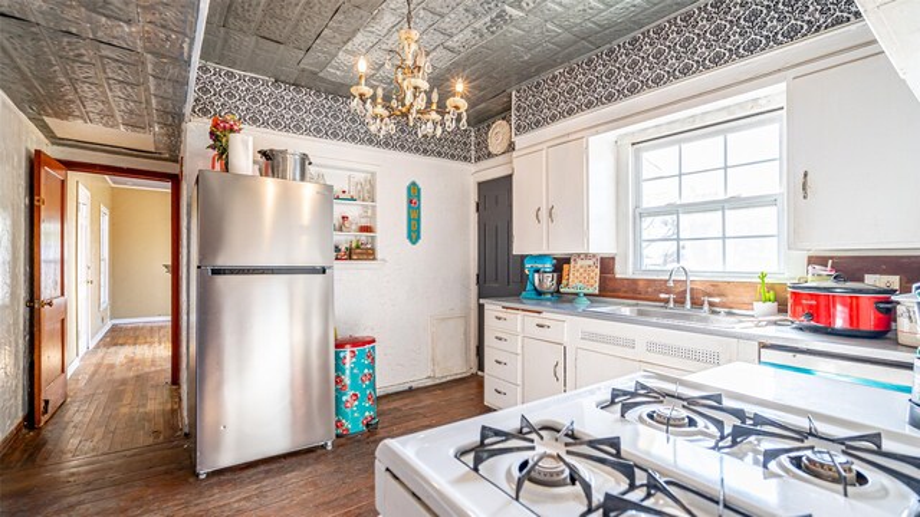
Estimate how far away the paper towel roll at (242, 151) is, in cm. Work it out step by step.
Endpoints: (241, 133), (241, 174)
True size: about 25.7 cm
Size in pixels = 174 - 133 = 41 px
Focal length: about 430 px
Depth = focal length * true size / size in pixels = 430 * 25.7 / 41 = 269.5 cm
